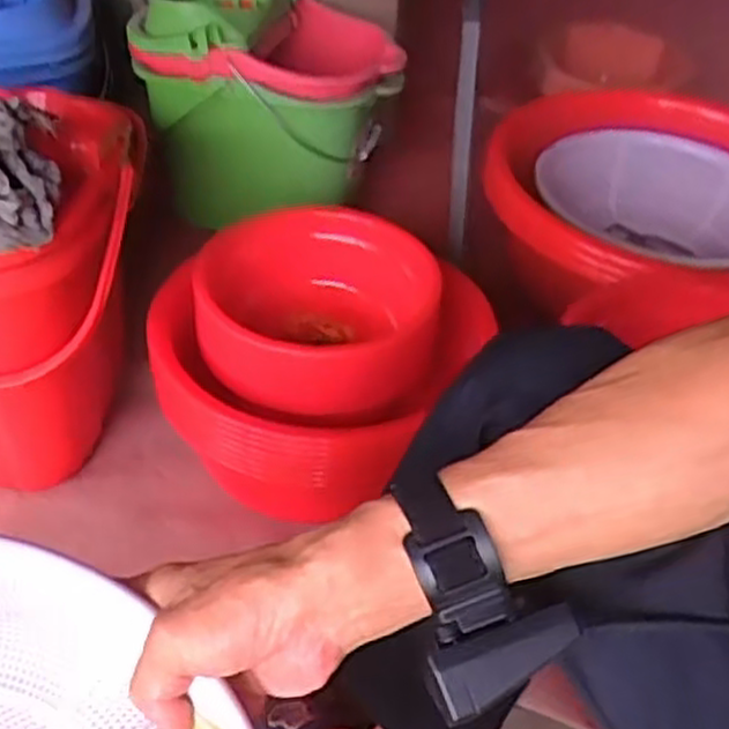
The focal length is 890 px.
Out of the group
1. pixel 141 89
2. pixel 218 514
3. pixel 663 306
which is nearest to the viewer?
pixel 218 514

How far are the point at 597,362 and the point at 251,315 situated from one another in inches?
23.78

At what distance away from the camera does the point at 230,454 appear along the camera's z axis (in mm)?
843

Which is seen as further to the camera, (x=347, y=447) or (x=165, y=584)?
(x=347, y=447)

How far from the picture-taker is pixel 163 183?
127.7 cm

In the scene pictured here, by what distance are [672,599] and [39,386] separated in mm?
620

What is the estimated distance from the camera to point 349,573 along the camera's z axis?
1.251ft

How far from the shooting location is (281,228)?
3.193 feet

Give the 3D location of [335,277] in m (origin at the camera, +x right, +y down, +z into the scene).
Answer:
(-0.034, -0.098, 1.021)

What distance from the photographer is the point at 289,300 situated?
1.01 metres

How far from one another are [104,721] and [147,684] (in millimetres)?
118

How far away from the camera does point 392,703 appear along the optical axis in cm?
60.3

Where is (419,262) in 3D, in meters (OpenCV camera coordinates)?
(0.055, -0.104, 0.929)

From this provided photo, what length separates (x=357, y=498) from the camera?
820 mm

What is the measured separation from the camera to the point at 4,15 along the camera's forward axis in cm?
117.1

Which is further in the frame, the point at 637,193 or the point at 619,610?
the point at 637,193

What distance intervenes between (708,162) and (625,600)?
3.504 feet

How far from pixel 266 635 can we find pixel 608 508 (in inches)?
6.16

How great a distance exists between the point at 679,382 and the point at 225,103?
0.89 m

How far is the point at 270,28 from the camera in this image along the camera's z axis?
49.32 inches

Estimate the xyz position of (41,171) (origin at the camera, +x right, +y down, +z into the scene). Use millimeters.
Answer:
(-267, -159, 720)

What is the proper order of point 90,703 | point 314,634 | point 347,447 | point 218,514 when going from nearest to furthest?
point 314,634 < point 90,703 < point 347,447 < point 218,514

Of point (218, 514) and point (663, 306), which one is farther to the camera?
point (663, 306)
